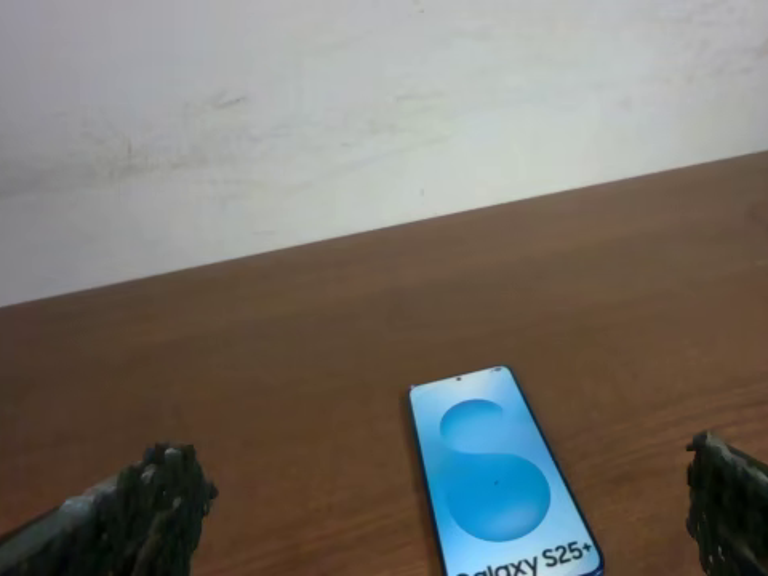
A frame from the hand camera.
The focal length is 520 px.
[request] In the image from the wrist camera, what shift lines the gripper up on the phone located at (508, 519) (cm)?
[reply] Move 3.0 cm to the right and 15.3 cm down to align with the phone.
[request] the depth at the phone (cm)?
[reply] The phone sits about 26.8 cm away.
